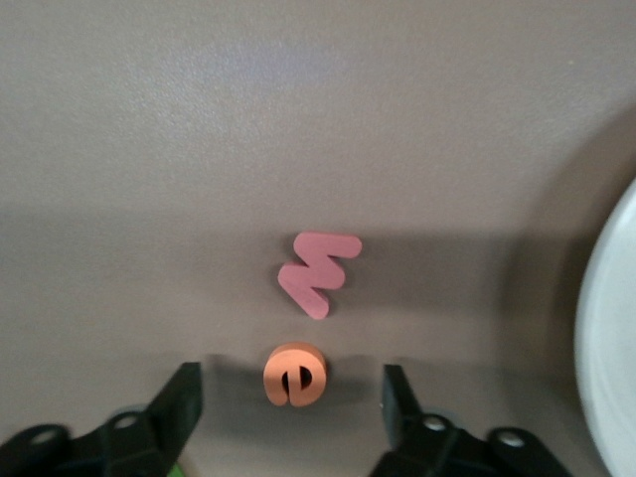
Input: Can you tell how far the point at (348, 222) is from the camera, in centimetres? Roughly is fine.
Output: 15
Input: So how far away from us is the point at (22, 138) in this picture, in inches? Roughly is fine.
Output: 6
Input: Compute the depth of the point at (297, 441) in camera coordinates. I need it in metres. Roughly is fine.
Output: 0.17
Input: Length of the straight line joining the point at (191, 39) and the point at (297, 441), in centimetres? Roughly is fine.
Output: 17
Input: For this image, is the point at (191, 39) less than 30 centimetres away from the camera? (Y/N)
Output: Y
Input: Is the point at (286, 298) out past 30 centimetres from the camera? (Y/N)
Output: N
